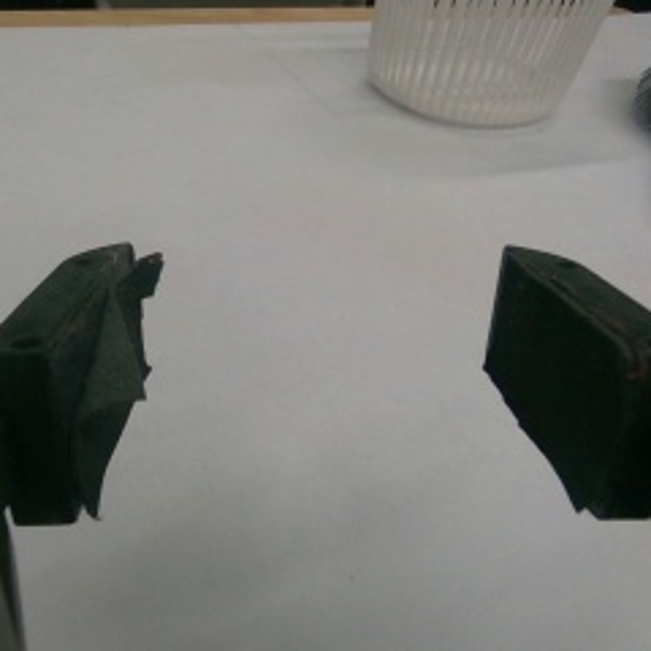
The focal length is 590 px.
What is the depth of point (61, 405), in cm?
7.7
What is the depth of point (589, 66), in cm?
45.7
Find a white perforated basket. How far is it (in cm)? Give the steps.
Location: (473, 61)
Edges: (370, 63), (579, 63)
Apparent span = 579 - 370 = 209 px
Physical span ≈ 11.8 cm
Distance = focal length × physical span / apparent span = 590 × 11.8 / 209 = 33.3 cm
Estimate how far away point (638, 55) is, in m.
0.497
